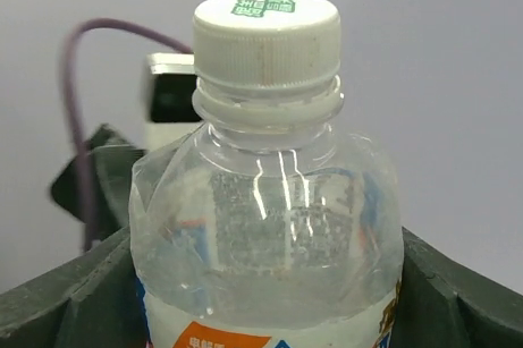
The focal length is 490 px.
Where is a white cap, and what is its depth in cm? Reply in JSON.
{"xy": [266, 33], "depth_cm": 9.0}
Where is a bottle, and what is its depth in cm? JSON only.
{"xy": [266, 220], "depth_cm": 9.6}
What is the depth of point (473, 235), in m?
0.850
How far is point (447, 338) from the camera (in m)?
0.087
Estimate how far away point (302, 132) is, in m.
0.100
